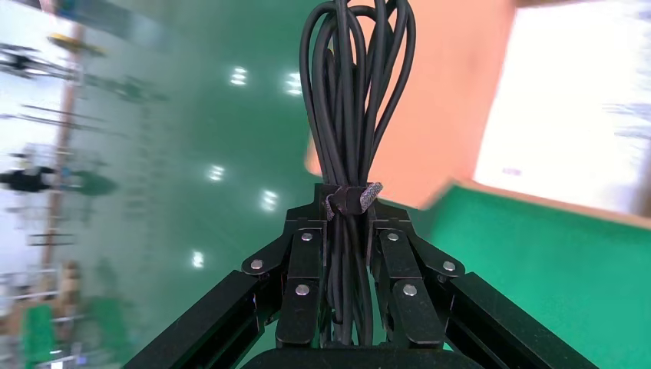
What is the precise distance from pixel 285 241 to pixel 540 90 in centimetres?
36.7

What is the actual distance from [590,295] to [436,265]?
31.7cm

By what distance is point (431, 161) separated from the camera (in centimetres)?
40.8

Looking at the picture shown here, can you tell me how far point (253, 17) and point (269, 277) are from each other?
763mm

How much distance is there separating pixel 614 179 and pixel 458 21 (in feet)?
0.784

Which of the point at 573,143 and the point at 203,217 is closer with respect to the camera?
the point at 573,143

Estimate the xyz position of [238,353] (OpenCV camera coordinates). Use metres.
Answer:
(-0.025, 0.047, 0.095)

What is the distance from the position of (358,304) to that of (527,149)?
12.18 inches

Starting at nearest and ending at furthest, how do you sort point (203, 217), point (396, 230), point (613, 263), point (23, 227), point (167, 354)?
1. point (167, 354)
2. point (396, 230)
3. point (613, 263)
4. point (203, 217)
5. point (23, 227)

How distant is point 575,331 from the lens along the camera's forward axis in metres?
0.330

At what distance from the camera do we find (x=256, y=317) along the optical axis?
0.332ft

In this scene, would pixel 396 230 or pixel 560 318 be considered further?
pixel 560 318

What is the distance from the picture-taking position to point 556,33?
35.4 cm

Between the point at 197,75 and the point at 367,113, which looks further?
the point at 197,75

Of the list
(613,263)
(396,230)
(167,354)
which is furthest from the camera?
(613,263)

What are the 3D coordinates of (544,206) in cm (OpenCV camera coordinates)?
(23.1, 1.9, 35.0)

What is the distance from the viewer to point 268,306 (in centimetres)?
10.8

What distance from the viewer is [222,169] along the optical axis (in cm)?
79.4

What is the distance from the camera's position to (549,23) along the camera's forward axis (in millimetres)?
359

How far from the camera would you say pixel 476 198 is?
0.398 m

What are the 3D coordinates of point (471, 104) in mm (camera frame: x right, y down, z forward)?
(169, -97, 386)

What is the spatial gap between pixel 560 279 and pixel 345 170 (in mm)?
315

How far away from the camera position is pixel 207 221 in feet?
2.739
